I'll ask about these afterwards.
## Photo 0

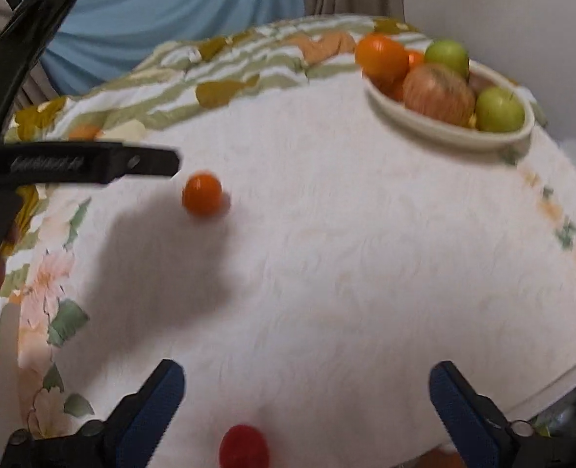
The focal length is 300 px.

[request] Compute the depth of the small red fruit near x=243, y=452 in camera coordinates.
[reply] 5.1 in
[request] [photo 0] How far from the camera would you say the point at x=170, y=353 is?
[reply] 7.7 in
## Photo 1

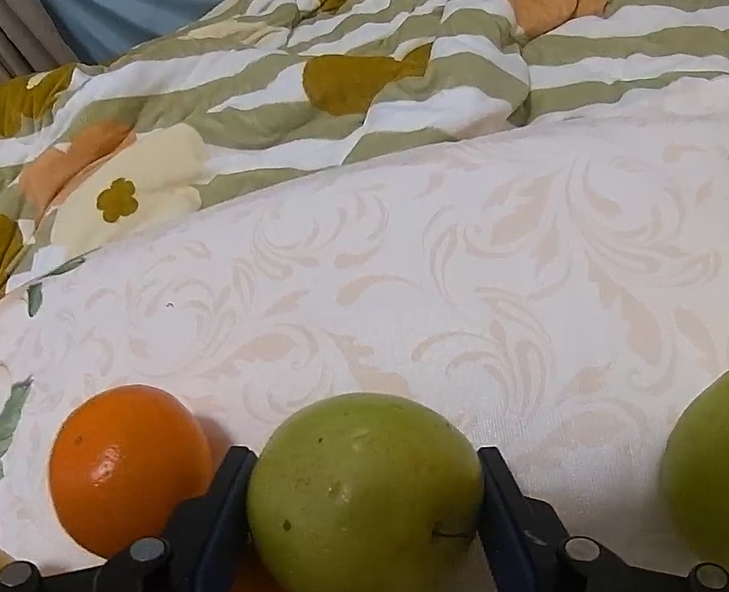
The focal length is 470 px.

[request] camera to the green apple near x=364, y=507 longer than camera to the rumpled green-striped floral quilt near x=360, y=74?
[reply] No
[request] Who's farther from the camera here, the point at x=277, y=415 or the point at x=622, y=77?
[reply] The point at x=622, y=77
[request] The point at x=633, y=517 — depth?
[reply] 4.1 in
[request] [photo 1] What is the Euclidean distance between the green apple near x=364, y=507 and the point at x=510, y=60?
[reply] 22.2 in
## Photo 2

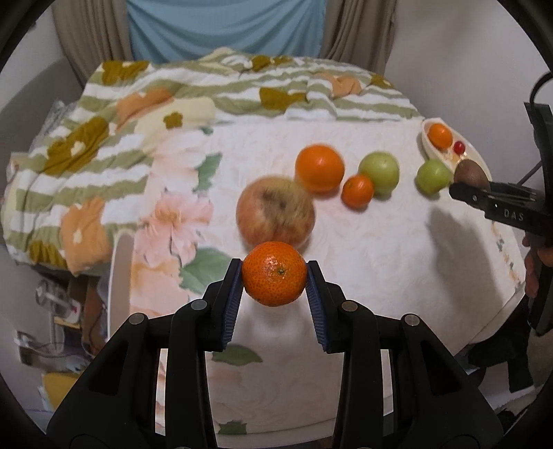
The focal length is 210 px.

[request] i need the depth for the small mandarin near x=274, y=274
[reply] 3.9 in
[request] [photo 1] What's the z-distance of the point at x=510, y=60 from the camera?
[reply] 19.8 in
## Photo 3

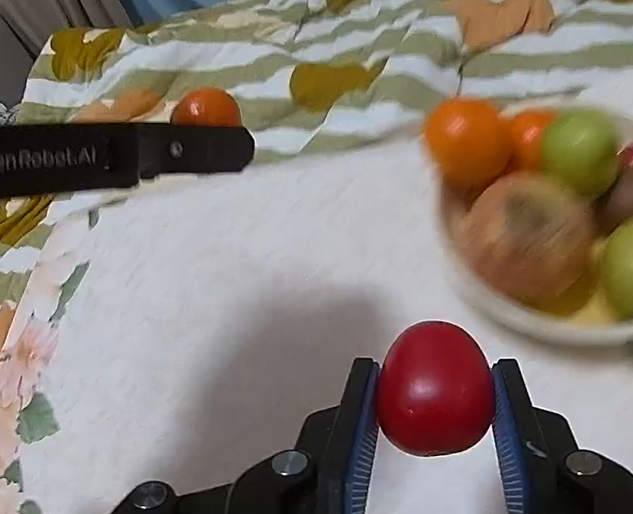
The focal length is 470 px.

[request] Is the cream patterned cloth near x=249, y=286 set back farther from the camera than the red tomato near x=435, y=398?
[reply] Yes
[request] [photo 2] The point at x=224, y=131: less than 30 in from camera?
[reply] Yes
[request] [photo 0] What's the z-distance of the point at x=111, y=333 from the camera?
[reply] 8.3 in
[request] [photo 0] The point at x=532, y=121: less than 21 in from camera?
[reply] Yes
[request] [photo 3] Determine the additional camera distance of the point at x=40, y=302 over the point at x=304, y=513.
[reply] 14.4 in
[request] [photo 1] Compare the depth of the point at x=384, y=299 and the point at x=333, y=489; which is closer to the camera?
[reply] The point at x=333, y=489
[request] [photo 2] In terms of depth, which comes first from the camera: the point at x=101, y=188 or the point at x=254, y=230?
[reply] The point at x=254, y=230
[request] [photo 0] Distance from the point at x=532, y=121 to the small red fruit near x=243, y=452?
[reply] 15.2 in
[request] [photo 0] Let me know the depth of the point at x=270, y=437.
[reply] 6.0 in
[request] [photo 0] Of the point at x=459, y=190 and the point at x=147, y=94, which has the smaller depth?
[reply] The point at x=459, y=190
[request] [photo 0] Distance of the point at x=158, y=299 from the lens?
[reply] 8.7 in
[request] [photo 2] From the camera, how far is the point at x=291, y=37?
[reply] 43.4 in
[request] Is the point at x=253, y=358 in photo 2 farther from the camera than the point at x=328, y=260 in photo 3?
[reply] No
